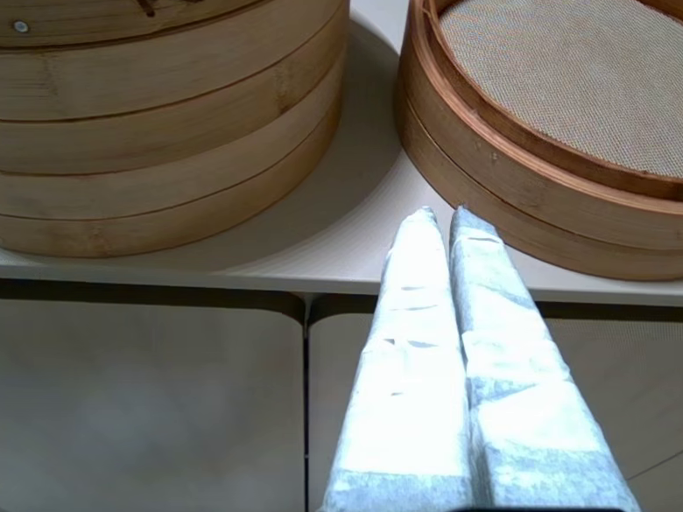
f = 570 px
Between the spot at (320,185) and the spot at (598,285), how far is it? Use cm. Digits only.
17.0

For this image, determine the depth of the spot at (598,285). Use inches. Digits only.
11.9

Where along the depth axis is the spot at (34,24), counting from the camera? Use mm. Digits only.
194

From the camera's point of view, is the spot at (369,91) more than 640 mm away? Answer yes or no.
no

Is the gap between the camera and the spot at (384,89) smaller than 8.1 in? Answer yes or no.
no

